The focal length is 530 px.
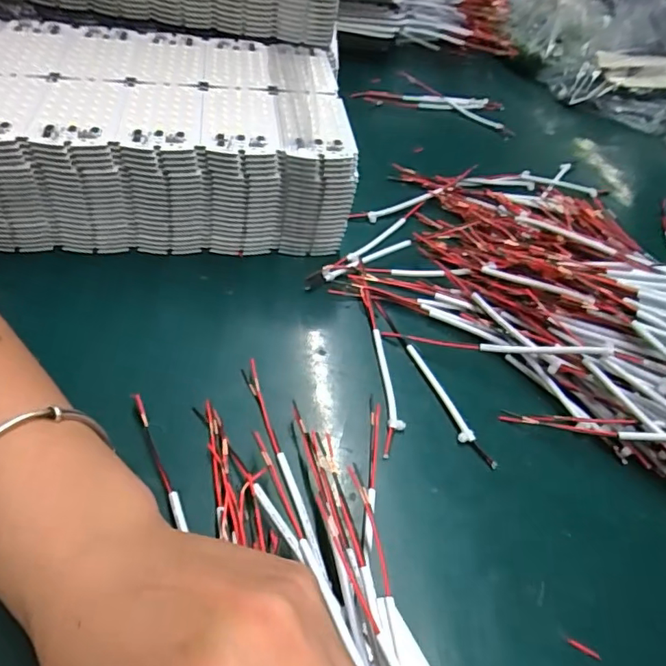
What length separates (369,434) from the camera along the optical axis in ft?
0.982

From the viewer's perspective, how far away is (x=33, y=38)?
0.404m

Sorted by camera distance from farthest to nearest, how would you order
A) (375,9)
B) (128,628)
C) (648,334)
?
1. (375,9)
2. (648,334)
3. (128,628)

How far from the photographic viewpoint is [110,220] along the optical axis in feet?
1.170

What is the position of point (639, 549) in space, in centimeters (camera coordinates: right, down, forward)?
(15.8, 11.1, 27.2)

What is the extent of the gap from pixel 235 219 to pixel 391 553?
0.242 meters

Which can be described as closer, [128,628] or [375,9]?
[128,628]

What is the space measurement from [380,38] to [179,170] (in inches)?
17.27

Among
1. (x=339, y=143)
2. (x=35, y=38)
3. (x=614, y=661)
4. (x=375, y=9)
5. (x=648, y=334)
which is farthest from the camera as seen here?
(x=375, y=9)

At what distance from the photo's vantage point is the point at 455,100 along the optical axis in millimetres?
605

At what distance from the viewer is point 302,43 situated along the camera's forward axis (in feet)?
1.472

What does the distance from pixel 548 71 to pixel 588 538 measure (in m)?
0.584

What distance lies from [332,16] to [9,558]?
0.459m

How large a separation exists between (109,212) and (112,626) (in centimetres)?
27.2

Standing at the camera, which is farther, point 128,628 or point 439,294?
point 439,294

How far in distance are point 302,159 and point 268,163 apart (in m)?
0.022

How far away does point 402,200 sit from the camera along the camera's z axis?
1.491 ft

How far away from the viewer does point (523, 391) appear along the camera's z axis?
0.336 meters

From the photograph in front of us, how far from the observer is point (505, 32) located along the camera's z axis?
0.680m

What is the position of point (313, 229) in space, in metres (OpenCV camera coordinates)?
(-0.014, -0.076, 0.387)

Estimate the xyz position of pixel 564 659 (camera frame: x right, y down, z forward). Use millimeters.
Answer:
(102, 144, 233)

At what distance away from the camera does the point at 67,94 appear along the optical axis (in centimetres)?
36.5

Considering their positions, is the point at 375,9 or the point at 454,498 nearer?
the point at 454,498
